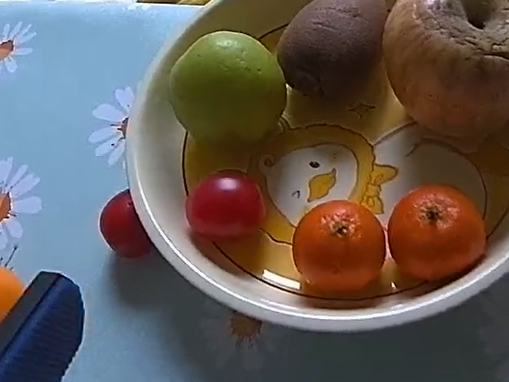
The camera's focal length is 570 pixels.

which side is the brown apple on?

right

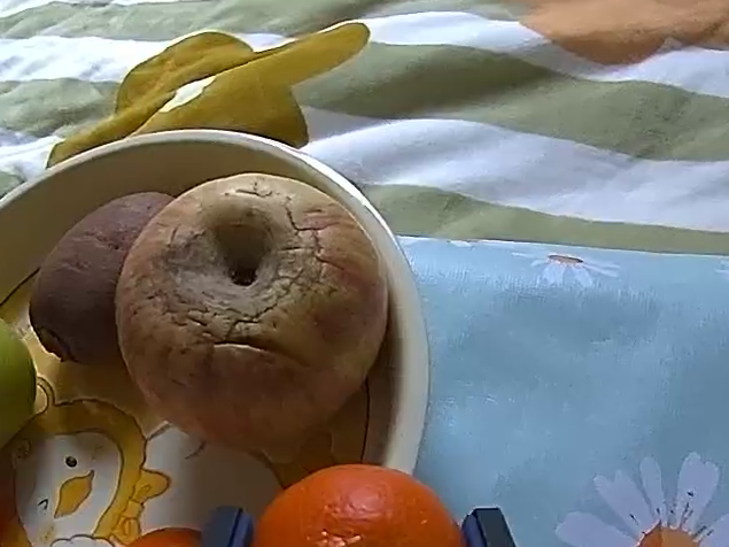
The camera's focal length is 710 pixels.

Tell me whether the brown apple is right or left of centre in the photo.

left

